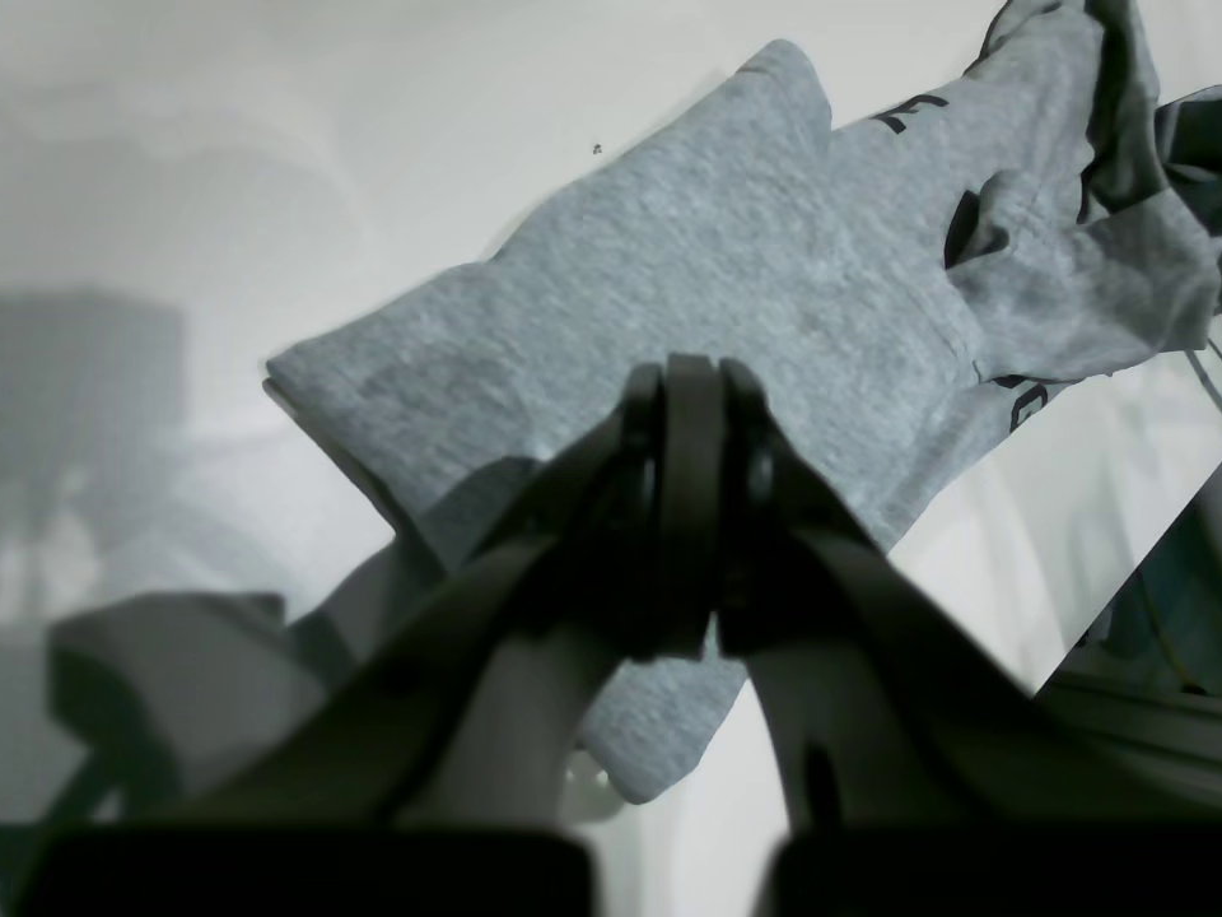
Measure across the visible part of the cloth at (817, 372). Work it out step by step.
True size ≈ 19.1 cm
Edges: (663, 128), (912, 521)
Size in the image = √((912 - 663)² + (521 - 128)²) = 465 px
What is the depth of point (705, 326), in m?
0.254
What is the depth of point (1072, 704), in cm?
39.8
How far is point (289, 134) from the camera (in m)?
0.205
